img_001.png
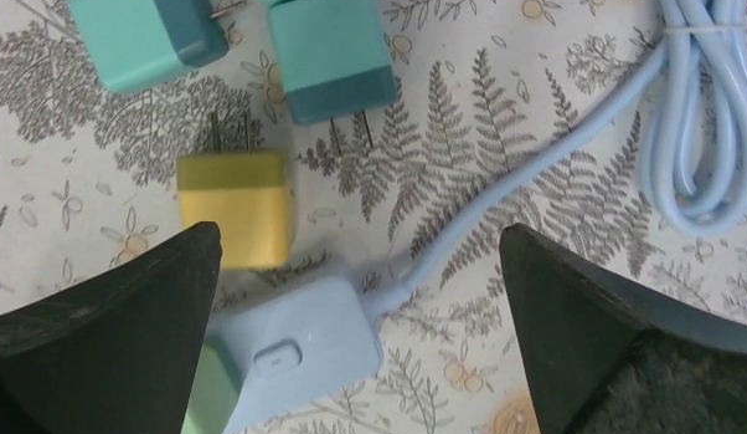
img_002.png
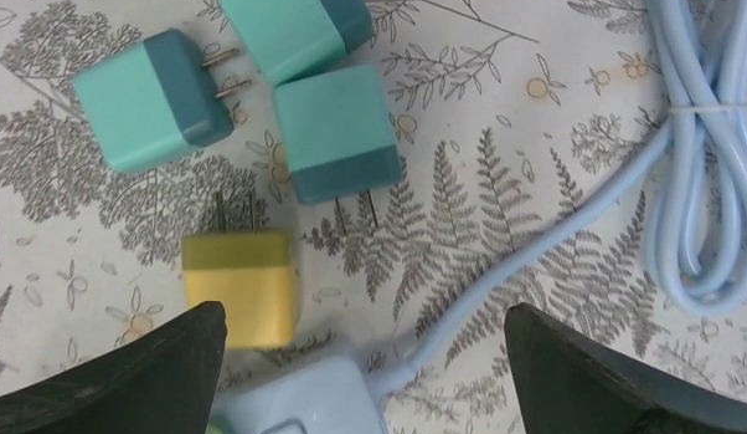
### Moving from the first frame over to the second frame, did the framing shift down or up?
up

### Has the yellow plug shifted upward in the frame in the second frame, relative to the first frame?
no

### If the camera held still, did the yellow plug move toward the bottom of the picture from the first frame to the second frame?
yes

